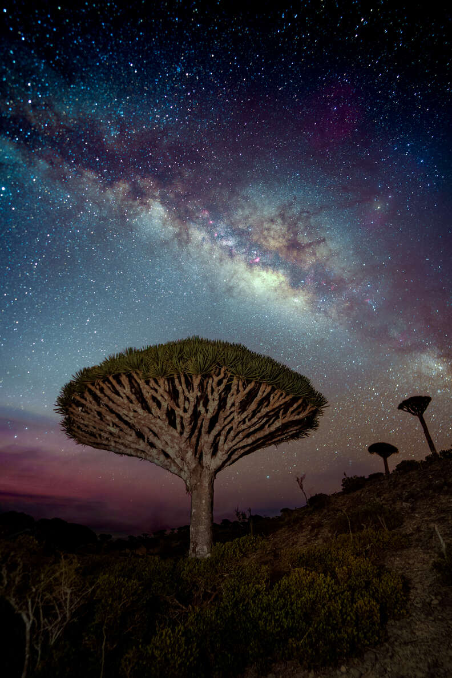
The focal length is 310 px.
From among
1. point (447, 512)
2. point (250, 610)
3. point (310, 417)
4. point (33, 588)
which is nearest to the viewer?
point (33, 588)

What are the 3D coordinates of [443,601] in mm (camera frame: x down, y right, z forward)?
(4726, 3923, 5527)

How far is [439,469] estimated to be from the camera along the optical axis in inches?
516

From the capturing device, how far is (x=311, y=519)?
1320 centimetres

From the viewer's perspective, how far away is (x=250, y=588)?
6.46m

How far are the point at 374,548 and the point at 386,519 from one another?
2221mm

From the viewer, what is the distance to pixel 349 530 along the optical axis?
9656 mm

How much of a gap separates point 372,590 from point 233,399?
5593mm

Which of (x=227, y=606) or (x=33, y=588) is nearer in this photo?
(x=33, y=588)

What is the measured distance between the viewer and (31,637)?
454 centimetres

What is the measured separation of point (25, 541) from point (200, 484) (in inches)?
188

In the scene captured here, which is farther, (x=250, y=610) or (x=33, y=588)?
(x=250, y=610)

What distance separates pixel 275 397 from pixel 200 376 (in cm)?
266

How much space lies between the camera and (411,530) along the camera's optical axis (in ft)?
28.6

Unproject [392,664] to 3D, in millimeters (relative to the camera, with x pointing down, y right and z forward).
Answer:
(4752, 2432, 4484)

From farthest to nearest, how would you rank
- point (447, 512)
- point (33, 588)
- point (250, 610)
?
point (447, 512) > point (250, 610) > point (33, 588)

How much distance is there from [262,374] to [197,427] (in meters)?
2.81

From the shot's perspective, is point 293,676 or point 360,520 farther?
point 360,520

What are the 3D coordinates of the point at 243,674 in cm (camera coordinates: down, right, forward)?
(537, 29, 491)

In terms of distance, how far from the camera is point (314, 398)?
10859 mm

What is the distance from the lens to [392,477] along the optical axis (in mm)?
14898

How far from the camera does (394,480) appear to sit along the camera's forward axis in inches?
555

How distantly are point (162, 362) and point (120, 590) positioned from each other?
5547 millimetres
